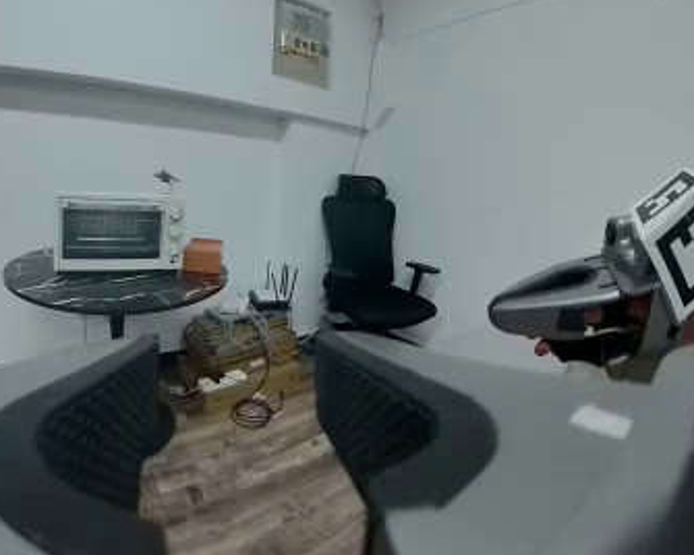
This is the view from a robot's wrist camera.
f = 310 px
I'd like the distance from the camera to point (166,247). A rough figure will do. It's roughly 0.9 m from the lens.
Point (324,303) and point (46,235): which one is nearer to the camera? Point (46,235), by the look of it.
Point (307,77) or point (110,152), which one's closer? Point (110,152), by the look of it.
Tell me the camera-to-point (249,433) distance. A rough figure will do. It's 1.3 m away.
